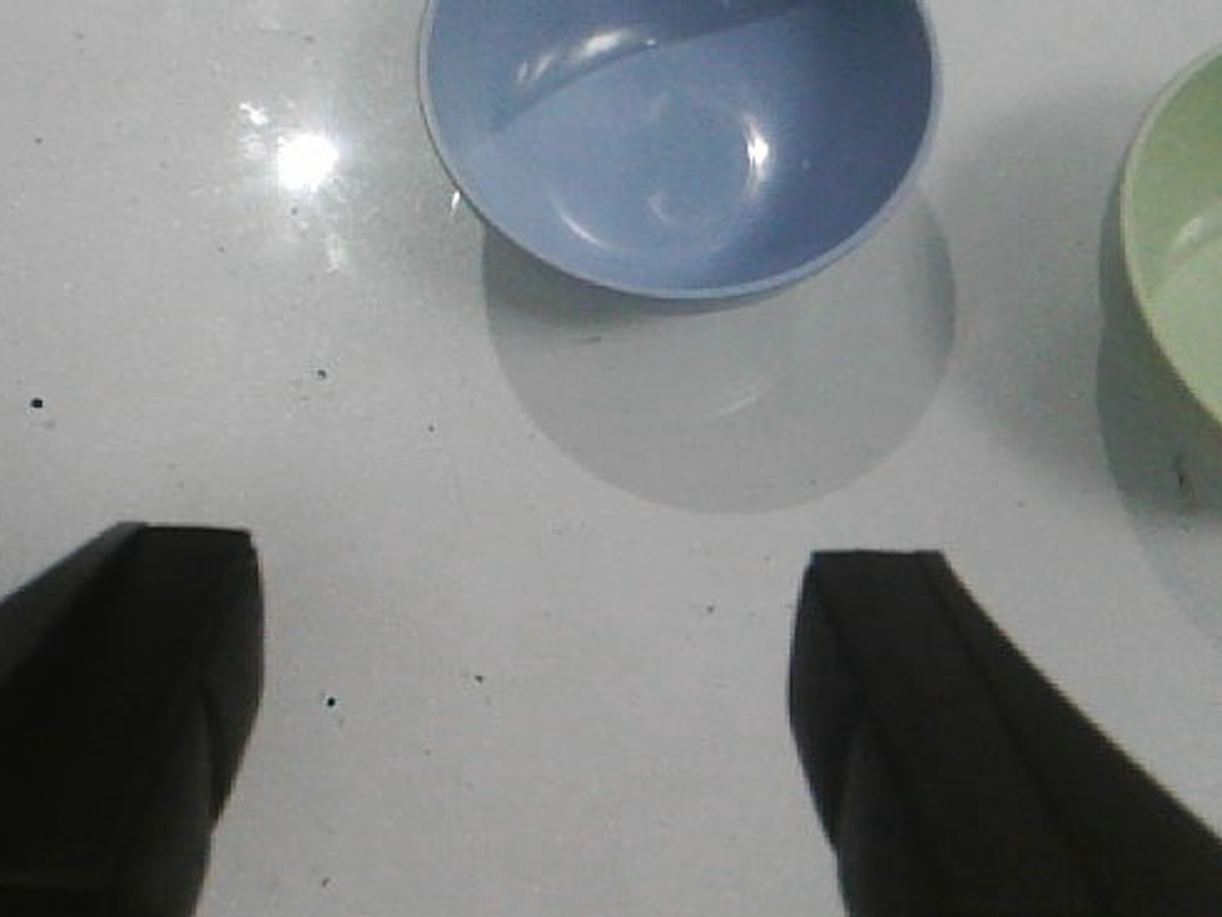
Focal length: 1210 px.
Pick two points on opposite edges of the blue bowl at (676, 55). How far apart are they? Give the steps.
Physical span ≈ 13.2 cm
Edges: (420, 75), (935, 75)
Apparent span = 935 - 420 = 515 px
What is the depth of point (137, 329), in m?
0.346
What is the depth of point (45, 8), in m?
0.384
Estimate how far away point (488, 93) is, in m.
0.350
